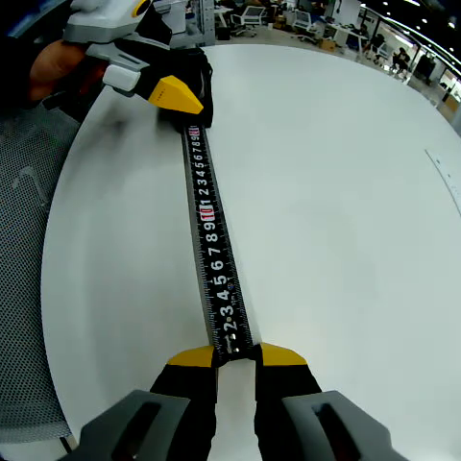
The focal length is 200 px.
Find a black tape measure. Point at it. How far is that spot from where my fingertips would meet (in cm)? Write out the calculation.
Where the fingertips would meet: pixel (243, 336), depth ≈ 12.5 cm
Black tape measure: pixel (218, 279), depth ≈ 12.2 cm
Ahead = object depth - fingertip depth = 12.2 - 12.5 = -0.3 cm
Right of the fingertips ≈ -1.5 cm
Down from the fingertips ≈ -4.0 cm
Total distance = sqrt(ahead^2 + right^2 + down^2) = sqrt((-0.3)^2 + (-1.5)^2 + (-4.0)^2) = 4.3 cm
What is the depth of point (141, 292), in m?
0.139
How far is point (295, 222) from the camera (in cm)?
15.9
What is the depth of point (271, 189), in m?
0.168
